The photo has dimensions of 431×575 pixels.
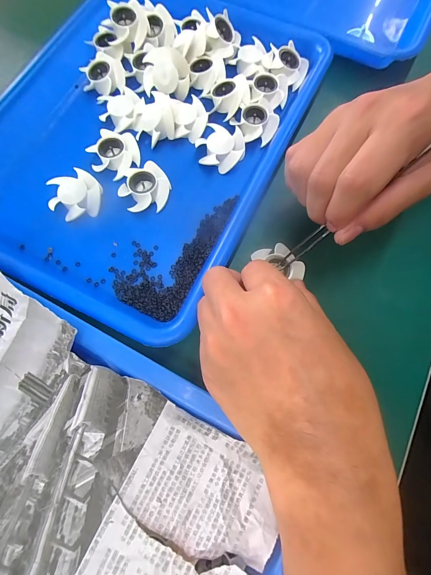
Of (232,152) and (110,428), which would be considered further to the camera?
(232,152)

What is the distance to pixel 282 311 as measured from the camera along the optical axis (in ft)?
0.45

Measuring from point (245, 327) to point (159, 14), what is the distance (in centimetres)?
33.7

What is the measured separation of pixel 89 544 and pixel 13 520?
0.165ft

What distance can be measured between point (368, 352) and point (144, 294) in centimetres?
18.7

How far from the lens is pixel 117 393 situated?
0.19 m

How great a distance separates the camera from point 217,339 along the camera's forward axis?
0.494ft

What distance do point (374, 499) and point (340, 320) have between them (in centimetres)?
13.6

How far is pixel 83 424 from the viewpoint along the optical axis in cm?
18.7

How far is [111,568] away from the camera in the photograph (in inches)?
6.36

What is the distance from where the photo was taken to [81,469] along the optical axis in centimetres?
17.7

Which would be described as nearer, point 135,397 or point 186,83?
point 135,397

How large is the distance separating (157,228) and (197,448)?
17.2 centimetres

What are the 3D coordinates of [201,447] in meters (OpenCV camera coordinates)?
(-0.009, 0.104, 0.183)

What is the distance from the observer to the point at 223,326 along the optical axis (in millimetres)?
149

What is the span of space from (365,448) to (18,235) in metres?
0.29

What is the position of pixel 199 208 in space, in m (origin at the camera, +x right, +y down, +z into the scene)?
(-0.014, -0.071, 0.254)

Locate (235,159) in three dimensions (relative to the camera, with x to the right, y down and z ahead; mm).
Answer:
(18, -116, 255)

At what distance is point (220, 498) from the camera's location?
17.3cm

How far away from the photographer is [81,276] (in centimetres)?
23.8

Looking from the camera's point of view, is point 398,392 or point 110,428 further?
point 398,392

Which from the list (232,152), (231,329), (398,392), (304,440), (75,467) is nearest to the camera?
(304,440)

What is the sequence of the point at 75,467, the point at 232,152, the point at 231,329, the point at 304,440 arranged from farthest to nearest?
1. the point at 232,152
2. the point at 75,467
3. the point at 231,329
4. the point at 304,440
